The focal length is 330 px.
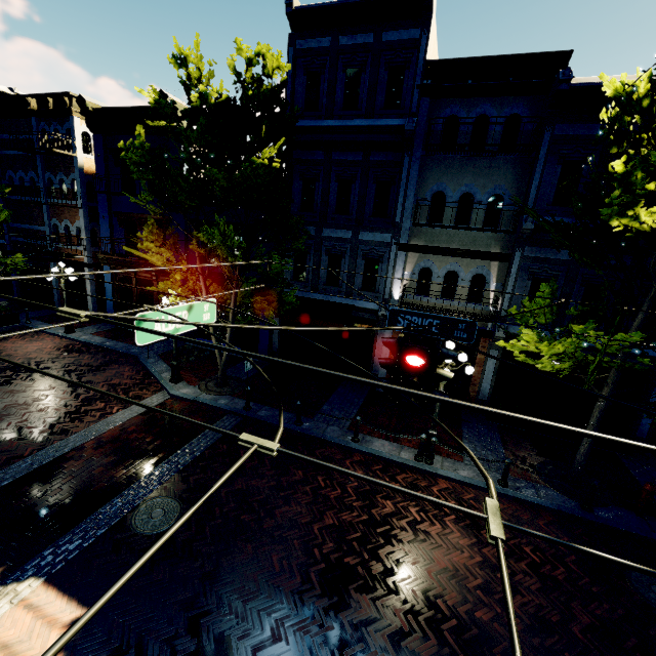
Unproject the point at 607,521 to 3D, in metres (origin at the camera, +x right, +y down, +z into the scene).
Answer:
(7.00, 4.84, 8.22)

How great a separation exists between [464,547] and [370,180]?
12368 millimetres

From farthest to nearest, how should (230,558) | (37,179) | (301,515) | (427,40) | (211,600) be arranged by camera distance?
(37,179), (427,40), (301,515), (230,558), (211,600)

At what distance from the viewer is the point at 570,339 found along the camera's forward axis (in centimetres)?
712

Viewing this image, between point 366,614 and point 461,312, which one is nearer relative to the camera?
point 366,614

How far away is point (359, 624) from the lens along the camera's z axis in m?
5.62

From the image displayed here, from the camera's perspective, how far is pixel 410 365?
4035 millimetres

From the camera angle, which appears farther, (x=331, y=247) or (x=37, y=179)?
(x=37, y=179)

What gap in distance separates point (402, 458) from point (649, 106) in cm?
1009

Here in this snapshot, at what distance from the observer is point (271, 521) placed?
7.45m

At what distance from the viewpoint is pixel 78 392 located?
1200 cm

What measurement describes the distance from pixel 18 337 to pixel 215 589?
17.6 m

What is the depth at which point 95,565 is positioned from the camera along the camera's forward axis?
615 centimetres

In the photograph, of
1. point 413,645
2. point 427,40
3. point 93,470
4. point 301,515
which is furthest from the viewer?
point 427,40

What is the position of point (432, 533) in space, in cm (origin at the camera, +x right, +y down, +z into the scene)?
(240, 473, 755)

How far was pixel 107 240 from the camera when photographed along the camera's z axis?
16.2 metres

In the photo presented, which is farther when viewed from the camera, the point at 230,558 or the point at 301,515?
the point at 301,515

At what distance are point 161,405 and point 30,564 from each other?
585cm

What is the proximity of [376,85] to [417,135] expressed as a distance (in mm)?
2392

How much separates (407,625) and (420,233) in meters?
11.5

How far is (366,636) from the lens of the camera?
547cm

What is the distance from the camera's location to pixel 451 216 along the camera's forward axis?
1102 centimetres

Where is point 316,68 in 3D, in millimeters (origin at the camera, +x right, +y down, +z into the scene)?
(-453, -9995, 12617)
